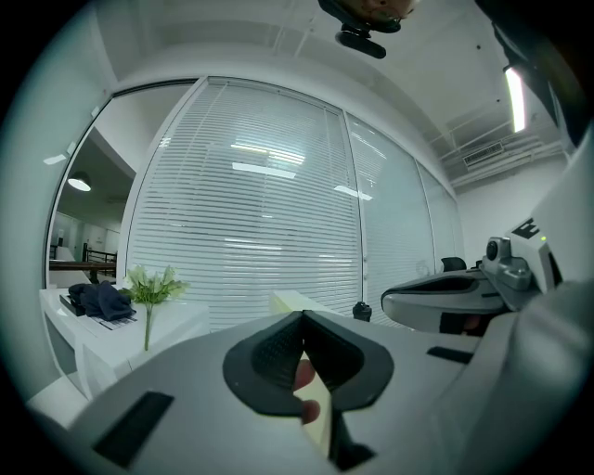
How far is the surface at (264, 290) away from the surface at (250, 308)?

Around 9.0 cm.

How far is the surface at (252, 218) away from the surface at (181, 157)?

Around 46.8 cm.

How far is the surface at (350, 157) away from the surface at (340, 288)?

Around 83.0 cm.

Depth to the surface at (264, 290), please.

Around 53.8 cm.

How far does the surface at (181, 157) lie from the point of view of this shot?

Around 48.5 cm.

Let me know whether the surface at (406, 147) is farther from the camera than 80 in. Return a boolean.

False

